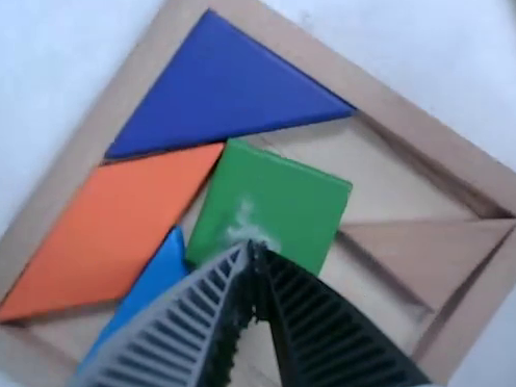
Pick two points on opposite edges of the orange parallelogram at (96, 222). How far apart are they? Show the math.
True size ≈ 2.5 cm
Edge pixels: (69, 202), (148, 260)
Apparent size = √((148 - 69)² + (260 - 202)²) = 98 px
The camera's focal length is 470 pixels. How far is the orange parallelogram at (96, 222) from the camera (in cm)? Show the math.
Depth = focal length · true size / apparent size = 470 · 2.5 / 98 = 12.0 cm
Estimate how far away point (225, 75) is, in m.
0.121
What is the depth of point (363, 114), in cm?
12.6
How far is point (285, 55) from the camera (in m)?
0.124
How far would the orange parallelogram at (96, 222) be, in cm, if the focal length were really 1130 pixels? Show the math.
Depth = focal length · true size / apparent size = 1130 · 2.5 / 98 = 28.8 cm
